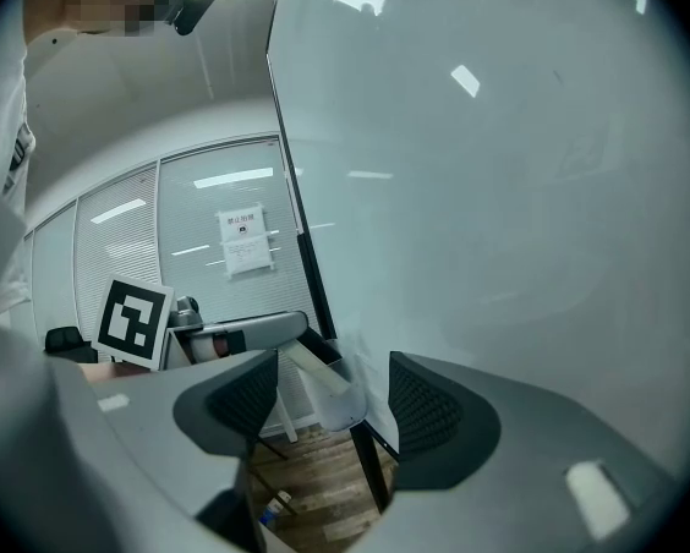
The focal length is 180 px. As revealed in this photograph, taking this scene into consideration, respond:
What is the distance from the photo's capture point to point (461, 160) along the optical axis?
0.07 meters

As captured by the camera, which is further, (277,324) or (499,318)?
(277,324)

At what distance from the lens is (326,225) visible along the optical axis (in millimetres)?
214

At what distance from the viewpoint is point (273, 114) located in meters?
1.25

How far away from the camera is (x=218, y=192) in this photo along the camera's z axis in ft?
3.64

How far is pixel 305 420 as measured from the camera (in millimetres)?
1186

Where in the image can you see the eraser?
(329, 389)

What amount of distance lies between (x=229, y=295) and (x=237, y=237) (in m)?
0.40

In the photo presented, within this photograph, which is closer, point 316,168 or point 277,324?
point 277,324

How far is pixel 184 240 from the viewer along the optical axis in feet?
3.34

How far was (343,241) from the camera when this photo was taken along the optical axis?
0.18 meters

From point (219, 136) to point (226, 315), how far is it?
1.45 m

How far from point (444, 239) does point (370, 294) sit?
0.09 meters

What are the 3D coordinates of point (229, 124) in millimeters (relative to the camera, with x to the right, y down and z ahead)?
(-983, -1315, 1130)

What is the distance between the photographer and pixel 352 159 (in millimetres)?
133

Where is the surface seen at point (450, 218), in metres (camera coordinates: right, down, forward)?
(0.051, -0.027, 0.080)

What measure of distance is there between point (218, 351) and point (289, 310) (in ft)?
3.79

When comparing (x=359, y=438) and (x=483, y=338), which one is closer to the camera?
(x=483, y=338)
